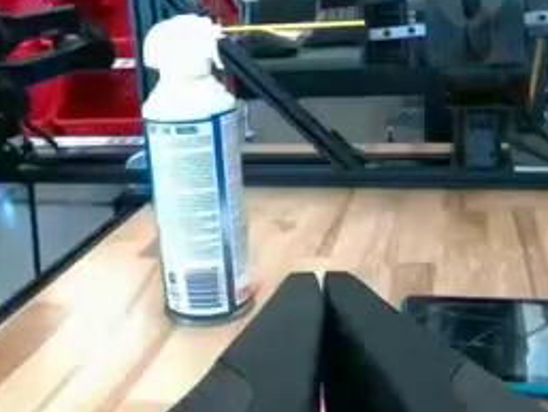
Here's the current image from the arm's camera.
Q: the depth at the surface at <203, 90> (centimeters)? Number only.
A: 45.8
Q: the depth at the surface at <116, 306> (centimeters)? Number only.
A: 54.5
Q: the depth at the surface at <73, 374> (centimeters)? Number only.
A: 45.9
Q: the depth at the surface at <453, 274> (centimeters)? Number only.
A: 56.3
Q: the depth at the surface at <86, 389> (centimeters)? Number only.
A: 44.3
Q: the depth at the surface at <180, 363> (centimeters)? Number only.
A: 46.2
